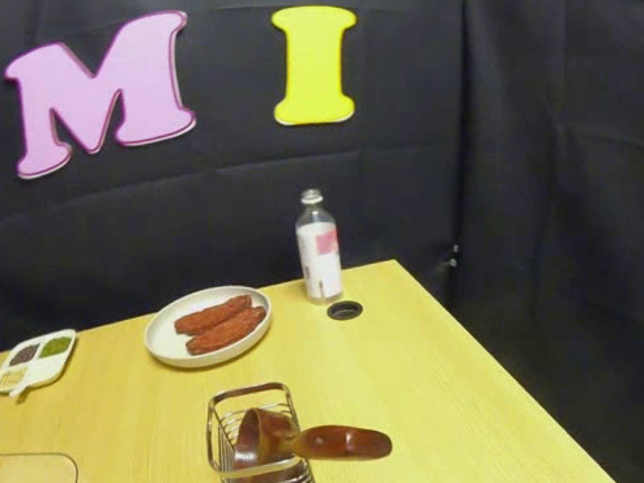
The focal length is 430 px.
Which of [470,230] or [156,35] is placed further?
[470,230]

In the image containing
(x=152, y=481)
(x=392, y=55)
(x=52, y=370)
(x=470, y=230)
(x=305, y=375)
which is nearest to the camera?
(x=152, y=481)

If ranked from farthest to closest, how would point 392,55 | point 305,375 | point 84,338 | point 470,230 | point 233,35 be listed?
point 470,230, point 392,55, point 233,35, point 84,338, point 305,375

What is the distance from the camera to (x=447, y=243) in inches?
39.51

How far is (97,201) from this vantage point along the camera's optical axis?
707 millimetres

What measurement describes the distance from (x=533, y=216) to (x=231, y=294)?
2.077 ft

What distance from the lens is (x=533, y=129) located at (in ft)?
2.55

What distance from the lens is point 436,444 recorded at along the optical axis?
331 mm

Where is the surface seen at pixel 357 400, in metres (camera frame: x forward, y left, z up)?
(0.412, -0.035, -0.190)

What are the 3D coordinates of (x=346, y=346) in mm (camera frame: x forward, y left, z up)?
(517, -30, -151)

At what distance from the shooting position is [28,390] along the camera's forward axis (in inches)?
19.74

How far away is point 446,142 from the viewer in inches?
36.96

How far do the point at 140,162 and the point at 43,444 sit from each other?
0.55 meters

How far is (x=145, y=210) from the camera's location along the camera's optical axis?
74.3 cm

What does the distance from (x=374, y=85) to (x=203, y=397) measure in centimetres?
75.4

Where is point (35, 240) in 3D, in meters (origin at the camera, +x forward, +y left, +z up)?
(0.675, 0.560, 0.036)

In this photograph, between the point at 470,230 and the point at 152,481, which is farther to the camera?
the point at 470,230

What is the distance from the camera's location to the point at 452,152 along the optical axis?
0.95 meters

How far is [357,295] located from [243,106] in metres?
0.47

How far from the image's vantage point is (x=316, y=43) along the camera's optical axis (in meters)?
0.78

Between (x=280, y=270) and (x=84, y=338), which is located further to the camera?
(x=280, y=270)

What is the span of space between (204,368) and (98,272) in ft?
1.26

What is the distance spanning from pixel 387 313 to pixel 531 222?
1.503 ft
